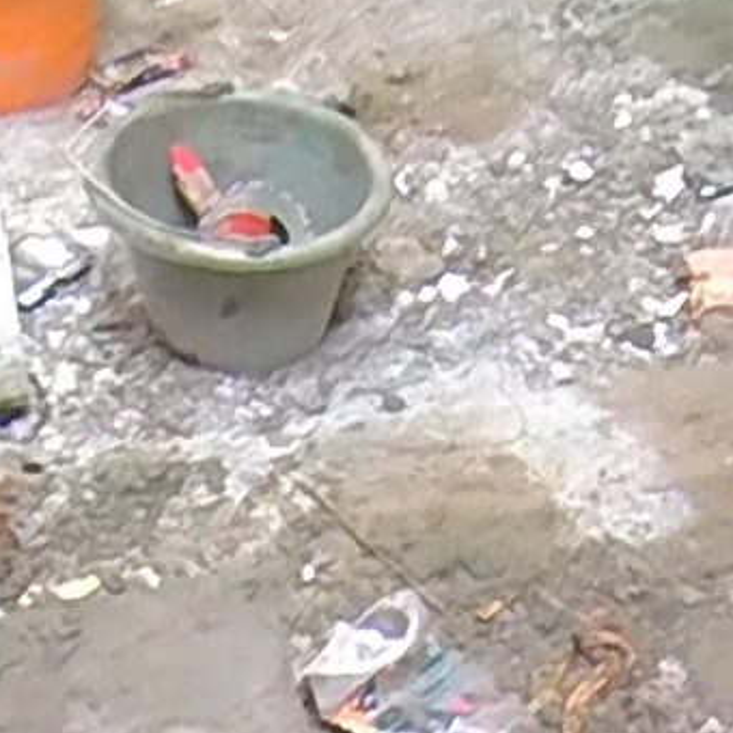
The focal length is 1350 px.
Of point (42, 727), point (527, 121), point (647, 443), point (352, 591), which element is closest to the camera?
point (42, 727)

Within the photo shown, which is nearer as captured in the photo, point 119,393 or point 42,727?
point 42,727

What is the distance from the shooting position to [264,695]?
0.843 meters

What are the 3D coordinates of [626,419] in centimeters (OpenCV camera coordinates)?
(20.7, 4.2, 107.4)

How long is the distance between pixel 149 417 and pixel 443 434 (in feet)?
0.786

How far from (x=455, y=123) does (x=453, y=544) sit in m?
0.694

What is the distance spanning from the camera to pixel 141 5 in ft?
5.514

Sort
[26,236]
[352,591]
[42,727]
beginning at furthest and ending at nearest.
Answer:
[26,236] → [352,591] → [42,727]

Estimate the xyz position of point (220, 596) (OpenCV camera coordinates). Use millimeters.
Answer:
(-97, 153, 897)

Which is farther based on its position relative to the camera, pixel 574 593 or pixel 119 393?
pixel 119 393

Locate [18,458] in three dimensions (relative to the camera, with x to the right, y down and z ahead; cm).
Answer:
(-26.9, 7.1, 105.5)

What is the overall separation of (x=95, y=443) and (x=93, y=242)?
28.6 cm

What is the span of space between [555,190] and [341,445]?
498mm

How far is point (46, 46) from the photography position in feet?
4.832

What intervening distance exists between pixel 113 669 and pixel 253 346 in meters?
0.367

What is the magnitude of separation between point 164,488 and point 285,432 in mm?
113

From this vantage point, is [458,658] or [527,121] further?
[527,121]

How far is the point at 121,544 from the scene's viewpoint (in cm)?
98.1

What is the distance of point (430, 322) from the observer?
1190 millimetres

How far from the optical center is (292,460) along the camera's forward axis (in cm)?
104.8

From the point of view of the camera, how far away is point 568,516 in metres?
1.006

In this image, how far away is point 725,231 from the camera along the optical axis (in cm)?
136.6

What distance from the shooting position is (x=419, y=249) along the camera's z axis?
121.7 cm
